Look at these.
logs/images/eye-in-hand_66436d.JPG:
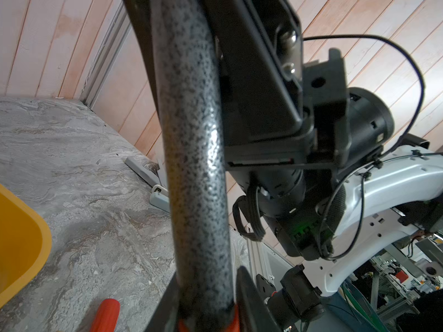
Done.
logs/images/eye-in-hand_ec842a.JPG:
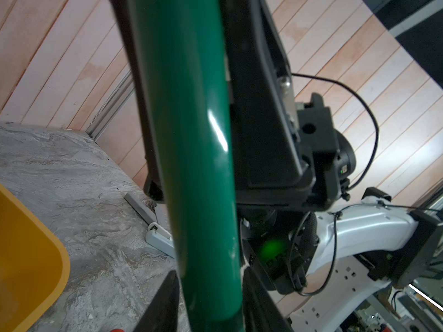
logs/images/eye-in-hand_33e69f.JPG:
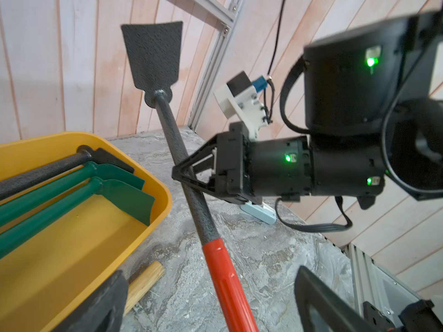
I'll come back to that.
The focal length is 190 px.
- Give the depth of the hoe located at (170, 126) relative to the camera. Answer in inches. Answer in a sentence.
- In camera coordinates, the hoe located at (170, 126) has a depth of 9.7 inches.
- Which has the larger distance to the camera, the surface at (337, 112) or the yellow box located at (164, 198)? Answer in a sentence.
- Of the surface at (337, 112) and the yellow box located at (164, 198), the more distant from the viewpoint is the yellow box located at (164, 198).
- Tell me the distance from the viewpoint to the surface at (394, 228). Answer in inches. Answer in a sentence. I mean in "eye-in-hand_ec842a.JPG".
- In camera coordinates, the surface at (394, 228) has a depth of 11.5 inches.
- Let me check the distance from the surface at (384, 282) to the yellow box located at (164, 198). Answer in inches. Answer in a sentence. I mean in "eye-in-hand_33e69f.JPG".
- The 3D distance between the surface at (384, 282) and the yellow box located at (164, 198) comes to 26.1 inches.
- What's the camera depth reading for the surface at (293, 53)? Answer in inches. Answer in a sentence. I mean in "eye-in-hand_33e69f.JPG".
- The picture puts the surface at (293, 53) at a depth of 23.5 inches.
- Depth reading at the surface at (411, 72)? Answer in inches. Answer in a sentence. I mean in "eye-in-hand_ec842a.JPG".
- In camera coordinates, the surface at (411, 72) has a depth of 27.5 inches.
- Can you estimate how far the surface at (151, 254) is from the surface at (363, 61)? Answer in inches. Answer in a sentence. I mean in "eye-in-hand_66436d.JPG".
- The actual distance between the surface at (363, 61) and the surface at (151, 254) is close to 30.1 inches.
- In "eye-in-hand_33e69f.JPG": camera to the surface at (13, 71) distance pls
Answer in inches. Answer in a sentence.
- The distance between the lens and the surface at (13, 71) is 11.5 inches.
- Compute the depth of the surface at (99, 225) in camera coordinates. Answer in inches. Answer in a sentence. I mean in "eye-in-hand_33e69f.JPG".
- Measured from the camera, the surface at (99, 225) is 11.9 inches away.
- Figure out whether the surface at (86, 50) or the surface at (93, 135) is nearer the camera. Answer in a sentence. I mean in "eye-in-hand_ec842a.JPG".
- Of the surface at (93, 135) and the surface at (86, 50), the camera is closer to the surface at (86, 50).
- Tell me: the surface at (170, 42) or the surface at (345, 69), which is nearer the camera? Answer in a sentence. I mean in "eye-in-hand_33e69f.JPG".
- Comparing how far the surface at (170, 42) and the surface at (345, 69) are from the camera, the nearer is the surface at (345, 69).
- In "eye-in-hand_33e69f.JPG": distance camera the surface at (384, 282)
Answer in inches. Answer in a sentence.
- The range from the camera to the surface at (384, 282) is 21.8 inches.
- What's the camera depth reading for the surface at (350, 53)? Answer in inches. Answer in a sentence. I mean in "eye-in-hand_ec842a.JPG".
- The depth of the surface at (350, 53) is 26.5 inches.
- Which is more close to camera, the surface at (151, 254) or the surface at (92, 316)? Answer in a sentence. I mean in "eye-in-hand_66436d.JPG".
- Weighing the surface at (151, 254) against the surface at (92, 316) for camera distance, the nearer is the surface at (92, 316).
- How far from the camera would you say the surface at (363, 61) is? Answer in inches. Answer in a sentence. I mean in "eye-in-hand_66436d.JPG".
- Along the camera's viewing axis, the surface at (363, 61) is 23.6 inches out.
